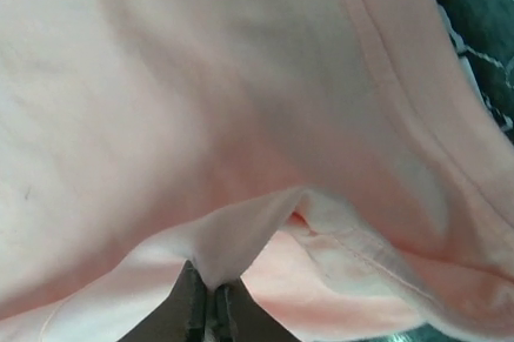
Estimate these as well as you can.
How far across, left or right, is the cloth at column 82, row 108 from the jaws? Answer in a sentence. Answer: The side offset from the fingertips to the cloth works out to 6.0 cm left.
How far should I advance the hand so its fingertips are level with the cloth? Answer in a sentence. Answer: Projected onto the approach axis, the distance from the fingertips to the cloth comes to 9.4 cm.
